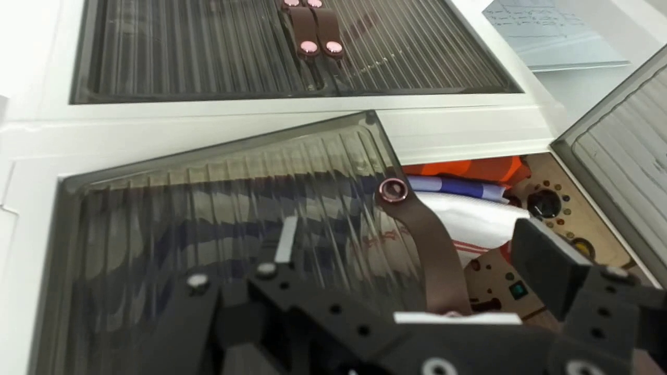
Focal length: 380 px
**Question:** Compute the depth of the spot at pixel <42, 244> in camera coordinates. Use m. Number only.
**Answer:** 0.199

**Question:** Compute the depth of the spot at pixel <375, 113> in camera coordinates. Use m. Number only.
**Answer:** 0.311

**Question:** Compute the depth of the spot at pixel <585, 338> in camera coordinates. Use m. Number only.
**Answer:** 0.083

**Question:** Compute the depth of the spot at pixel <494, 349> in camera coordinates. Use m. Number only.
**Answer:** 0.088

